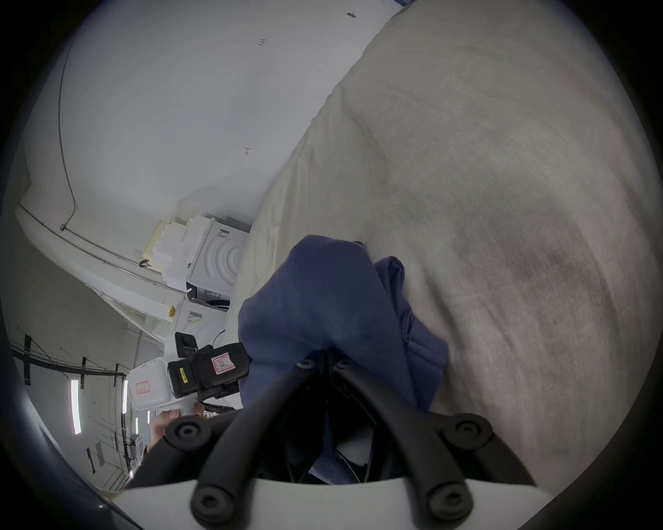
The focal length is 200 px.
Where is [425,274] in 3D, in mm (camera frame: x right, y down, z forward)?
(46, 5, 88)

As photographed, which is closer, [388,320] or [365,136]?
[388,320]

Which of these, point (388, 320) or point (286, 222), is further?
point (286, 222)

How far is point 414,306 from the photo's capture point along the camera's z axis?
0.090m

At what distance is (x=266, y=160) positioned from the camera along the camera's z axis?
1084 mm

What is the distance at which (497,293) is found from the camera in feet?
0.184

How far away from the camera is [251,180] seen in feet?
3.954

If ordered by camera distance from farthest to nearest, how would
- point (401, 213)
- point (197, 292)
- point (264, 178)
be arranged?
point (264, 178)
point (197, 292)
point (401, 213)

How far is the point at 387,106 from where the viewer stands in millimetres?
162

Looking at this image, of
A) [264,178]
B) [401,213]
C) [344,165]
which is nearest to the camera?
[401,213]

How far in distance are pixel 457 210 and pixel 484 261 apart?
0.030 metres

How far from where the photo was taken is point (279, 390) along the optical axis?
6.4 cm

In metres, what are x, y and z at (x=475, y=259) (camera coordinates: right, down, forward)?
(0.060, -0.002, 0.068)

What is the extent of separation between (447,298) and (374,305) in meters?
0.037

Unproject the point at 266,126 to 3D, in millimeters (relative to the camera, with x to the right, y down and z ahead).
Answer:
(-370, -791, 900)

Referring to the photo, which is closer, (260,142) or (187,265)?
(260,142)

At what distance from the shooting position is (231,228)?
1.388 metres

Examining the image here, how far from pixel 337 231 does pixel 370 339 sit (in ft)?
0.356

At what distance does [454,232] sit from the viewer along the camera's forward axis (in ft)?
0.261

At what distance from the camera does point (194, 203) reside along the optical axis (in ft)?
4.348

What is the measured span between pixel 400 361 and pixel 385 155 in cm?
15.1

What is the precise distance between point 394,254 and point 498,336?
7.1 centimetres
